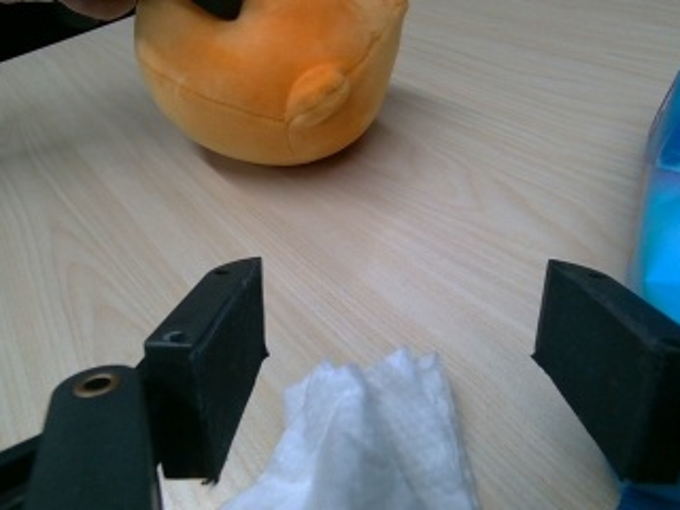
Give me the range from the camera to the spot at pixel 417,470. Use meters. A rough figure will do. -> The spot at pixel 417,470 sits about 0.13 m away.
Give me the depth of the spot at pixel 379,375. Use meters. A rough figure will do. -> Around 0.15 m.
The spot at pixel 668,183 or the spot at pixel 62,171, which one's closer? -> It's the spot at pixel 668,183.
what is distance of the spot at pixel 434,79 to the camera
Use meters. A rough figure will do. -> 0.32 m or so.
